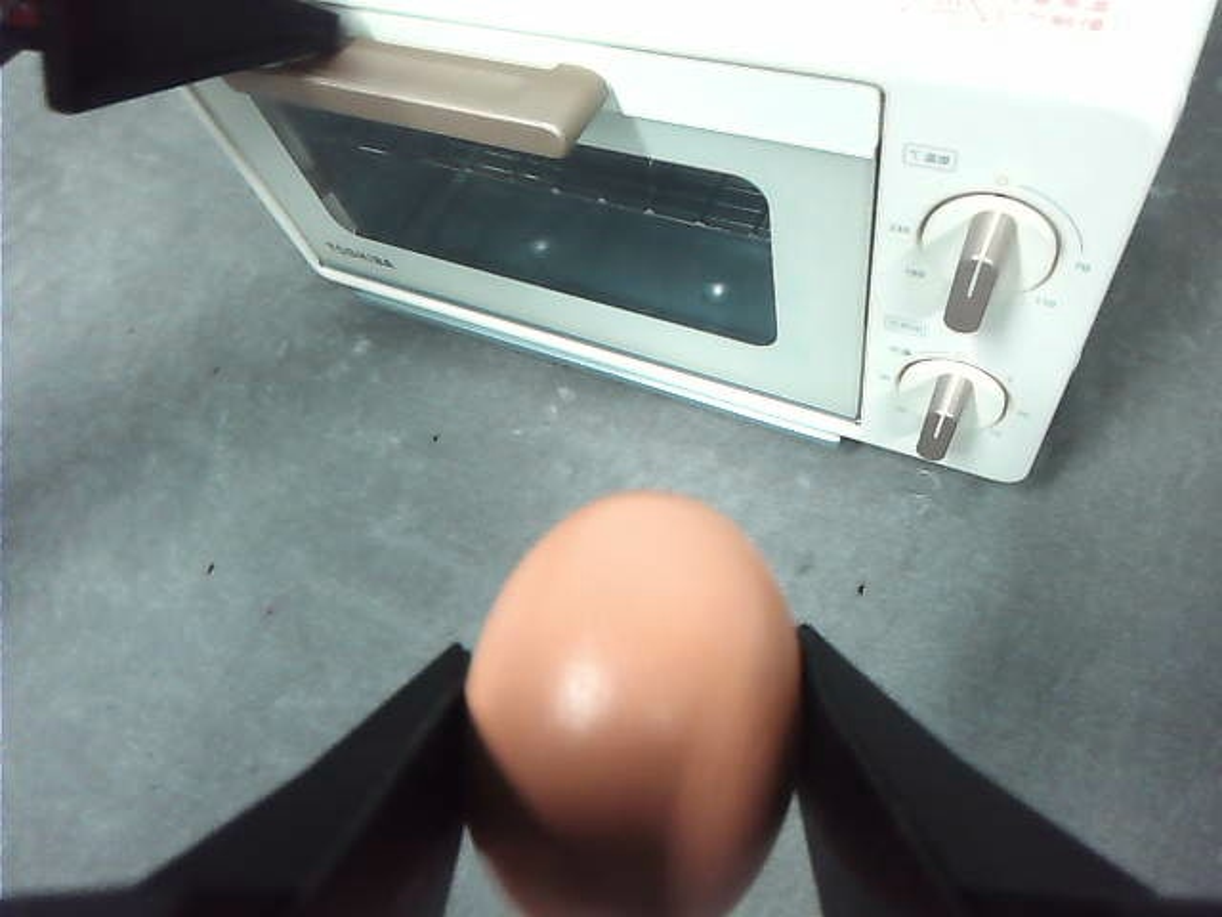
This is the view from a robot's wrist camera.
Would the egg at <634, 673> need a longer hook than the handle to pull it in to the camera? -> no
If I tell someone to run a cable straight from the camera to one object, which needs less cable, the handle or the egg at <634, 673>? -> the egg
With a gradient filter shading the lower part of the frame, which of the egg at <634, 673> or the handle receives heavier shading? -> the egg
